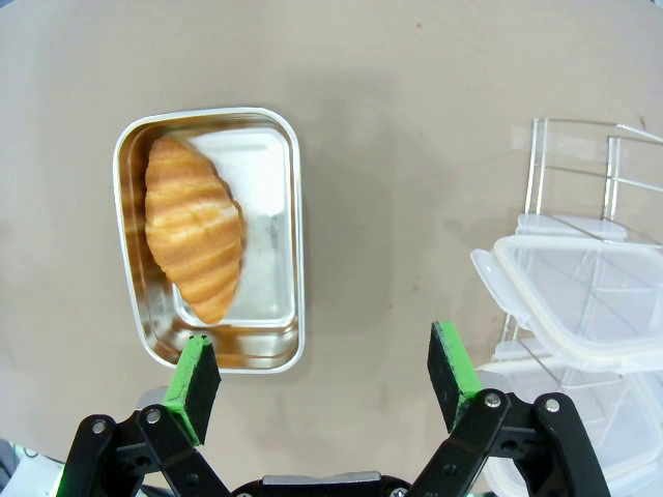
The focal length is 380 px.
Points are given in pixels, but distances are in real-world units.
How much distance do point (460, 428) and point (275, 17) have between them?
294mm

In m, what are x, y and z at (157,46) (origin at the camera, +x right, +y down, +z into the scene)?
(-0.148, -0.174, 0.255)

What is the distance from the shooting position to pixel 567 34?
246 mm

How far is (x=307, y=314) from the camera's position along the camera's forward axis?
30.8 cm

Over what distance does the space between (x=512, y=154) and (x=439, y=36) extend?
111 millimetres

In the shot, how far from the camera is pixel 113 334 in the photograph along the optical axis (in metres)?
0.320

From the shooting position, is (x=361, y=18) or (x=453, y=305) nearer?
(x=361, y=18)

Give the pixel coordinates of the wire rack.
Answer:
[575, 155]

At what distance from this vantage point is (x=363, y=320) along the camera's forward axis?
309 millimetres

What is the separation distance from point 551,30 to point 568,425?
0.319 metres

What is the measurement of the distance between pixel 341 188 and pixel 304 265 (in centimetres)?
6.7

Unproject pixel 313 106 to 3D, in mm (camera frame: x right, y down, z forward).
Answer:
(-17, -112, 268)

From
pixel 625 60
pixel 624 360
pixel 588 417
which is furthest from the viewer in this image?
pixel 588 417

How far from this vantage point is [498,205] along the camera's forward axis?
0.284 meters

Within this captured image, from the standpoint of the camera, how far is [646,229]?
0.286 m

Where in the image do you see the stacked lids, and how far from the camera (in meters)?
(580, 300), 0.303 meters

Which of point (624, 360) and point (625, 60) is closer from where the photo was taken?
point (624, 360)

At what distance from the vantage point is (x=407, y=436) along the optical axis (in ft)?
1.104

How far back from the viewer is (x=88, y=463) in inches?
2.70
